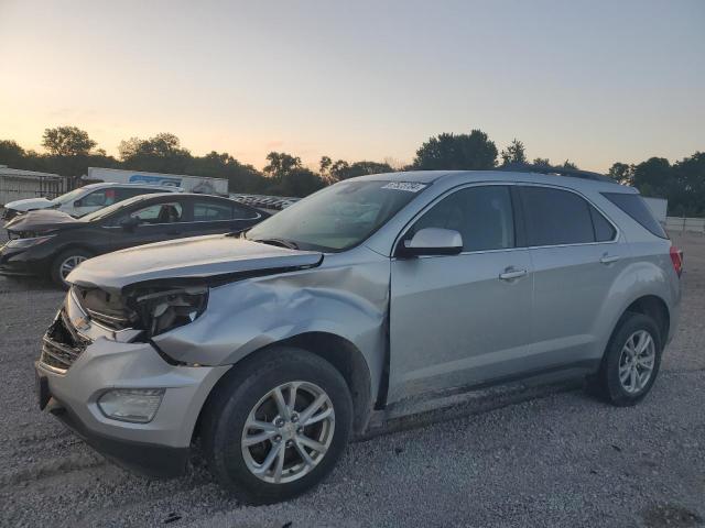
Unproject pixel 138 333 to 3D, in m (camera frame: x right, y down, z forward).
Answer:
(-1.01, 0.33, 2.70)

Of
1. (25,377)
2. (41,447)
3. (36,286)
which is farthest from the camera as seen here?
(36,286)

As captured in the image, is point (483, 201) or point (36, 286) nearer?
point (483, 201)

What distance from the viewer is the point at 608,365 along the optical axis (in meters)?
4.50

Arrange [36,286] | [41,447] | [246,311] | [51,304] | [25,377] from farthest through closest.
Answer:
[36,286] > [51,304] > [25,377] > [41,447] > [246,311]

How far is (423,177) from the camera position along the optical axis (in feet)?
12.9

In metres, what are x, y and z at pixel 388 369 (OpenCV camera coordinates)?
(0.21, 0.61, 3.31)

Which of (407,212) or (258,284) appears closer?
(258,284)

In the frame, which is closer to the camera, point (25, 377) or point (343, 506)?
point (343, 506)

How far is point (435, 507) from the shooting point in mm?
3033

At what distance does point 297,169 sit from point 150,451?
76.4 meters

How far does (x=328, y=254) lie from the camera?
321 cm

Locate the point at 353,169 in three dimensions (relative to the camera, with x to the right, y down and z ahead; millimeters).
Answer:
(62, -10523, 63719)

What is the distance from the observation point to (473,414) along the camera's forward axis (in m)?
4.36

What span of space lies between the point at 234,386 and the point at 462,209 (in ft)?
6.32

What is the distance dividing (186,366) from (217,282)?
436 millimetres

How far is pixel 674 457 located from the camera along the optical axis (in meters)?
3.79

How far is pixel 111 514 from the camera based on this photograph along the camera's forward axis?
9.29 feet

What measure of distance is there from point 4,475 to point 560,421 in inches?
145

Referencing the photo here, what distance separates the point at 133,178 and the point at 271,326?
131 feet

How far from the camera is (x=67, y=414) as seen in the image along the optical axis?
2863 mm

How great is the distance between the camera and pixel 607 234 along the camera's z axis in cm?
453

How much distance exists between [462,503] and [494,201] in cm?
198
